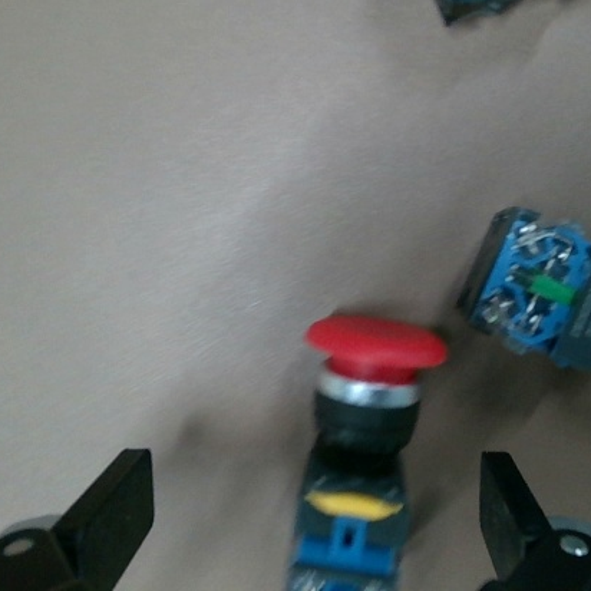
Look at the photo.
1. What horizontal-and-vertical displacement aligns the gripper with the red-capped button at (379, 350), in mm? Return JSON. Count right and down as positive.
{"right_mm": 17, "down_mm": -38}
2. Depth to the red-capped button at (379, 350), please. Report lengths in mm. Return JSON.
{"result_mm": 147}
